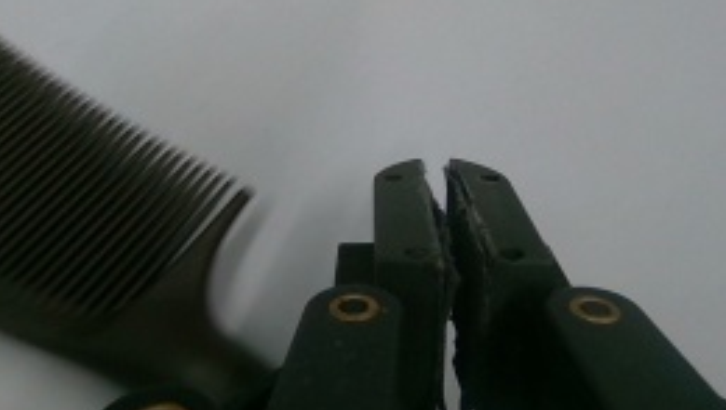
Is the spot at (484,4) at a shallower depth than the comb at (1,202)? nope
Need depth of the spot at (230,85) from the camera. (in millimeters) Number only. 149
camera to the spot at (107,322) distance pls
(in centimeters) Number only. 12.2
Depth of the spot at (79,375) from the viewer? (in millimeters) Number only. 124
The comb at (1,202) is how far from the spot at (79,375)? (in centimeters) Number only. 4.1
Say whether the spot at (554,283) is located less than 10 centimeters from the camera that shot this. yep
